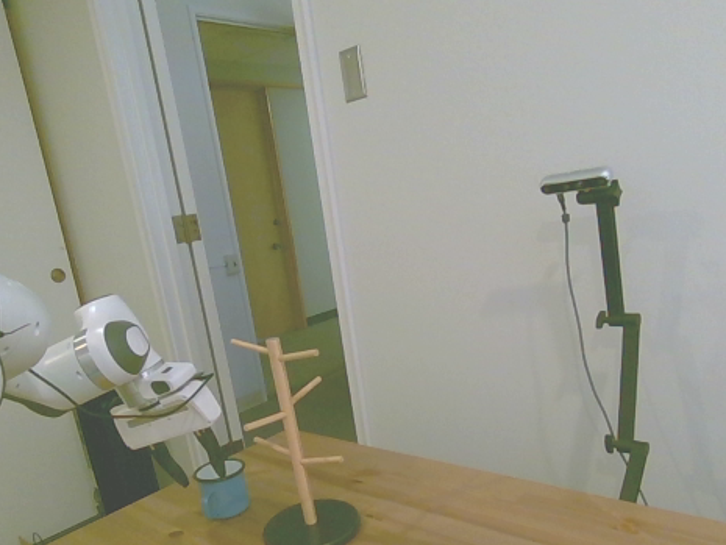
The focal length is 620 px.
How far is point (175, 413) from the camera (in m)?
1.006
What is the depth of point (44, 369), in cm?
87.1
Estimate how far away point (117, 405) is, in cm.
105.8
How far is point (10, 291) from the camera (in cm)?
65.0
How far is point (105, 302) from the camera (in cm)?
94.8
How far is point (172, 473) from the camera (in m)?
1.080
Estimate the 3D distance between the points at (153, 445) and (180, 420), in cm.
9.6
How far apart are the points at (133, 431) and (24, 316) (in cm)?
43.1
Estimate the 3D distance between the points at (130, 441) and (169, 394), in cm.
15.3
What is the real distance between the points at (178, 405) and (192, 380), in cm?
4.6
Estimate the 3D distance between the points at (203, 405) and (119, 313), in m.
0.192
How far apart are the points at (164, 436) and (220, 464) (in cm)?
10.4
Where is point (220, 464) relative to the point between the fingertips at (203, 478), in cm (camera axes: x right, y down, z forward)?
3.7, -2.9, -2.5
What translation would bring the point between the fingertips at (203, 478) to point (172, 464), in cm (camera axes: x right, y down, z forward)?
-5.4, -2.5, 0.0
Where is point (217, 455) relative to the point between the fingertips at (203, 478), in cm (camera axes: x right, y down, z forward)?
3.3, -4.6, -3.0
